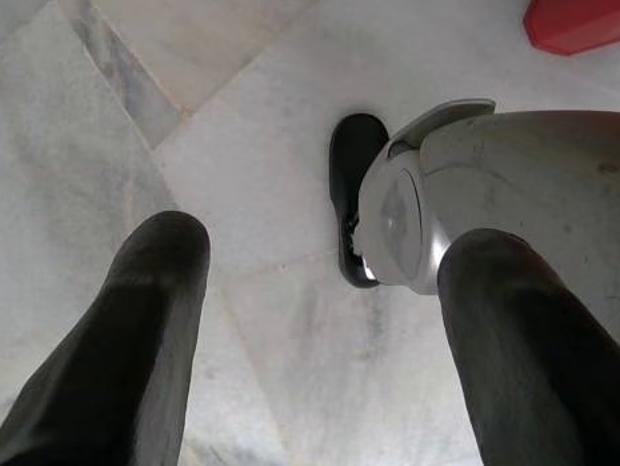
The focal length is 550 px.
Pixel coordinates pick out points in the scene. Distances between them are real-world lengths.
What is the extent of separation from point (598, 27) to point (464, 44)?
0.432ft

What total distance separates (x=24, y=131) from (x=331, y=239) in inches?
15.06

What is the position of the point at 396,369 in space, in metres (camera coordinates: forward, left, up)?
(0.670, -0.105, -0.166)

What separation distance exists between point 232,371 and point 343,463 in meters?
0.185

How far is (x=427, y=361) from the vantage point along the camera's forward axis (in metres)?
0.668

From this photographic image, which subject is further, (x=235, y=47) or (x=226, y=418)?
(x=226, y=418)

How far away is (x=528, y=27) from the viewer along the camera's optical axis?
1.957ft

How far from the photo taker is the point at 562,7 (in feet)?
1.772

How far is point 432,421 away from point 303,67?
45.4cm

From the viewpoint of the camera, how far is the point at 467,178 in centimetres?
20.7

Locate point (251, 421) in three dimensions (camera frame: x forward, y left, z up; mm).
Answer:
(681, 75, -237)

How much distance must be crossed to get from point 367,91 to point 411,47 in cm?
6.7

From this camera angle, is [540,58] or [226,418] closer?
[540,58]

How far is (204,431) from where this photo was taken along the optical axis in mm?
684

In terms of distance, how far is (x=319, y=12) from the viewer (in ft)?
1.960

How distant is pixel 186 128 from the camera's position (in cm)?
62.0

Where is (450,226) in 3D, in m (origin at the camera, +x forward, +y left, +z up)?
(0.214, -0.054, 0.003)

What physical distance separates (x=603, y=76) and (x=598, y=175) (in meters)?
0.553

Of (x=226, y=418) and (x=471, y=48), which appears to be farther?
(x=226, y=418)

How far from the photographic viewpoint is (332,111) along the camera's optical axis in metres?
0.617

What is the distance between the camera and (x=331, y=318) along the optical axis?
2.160 ft
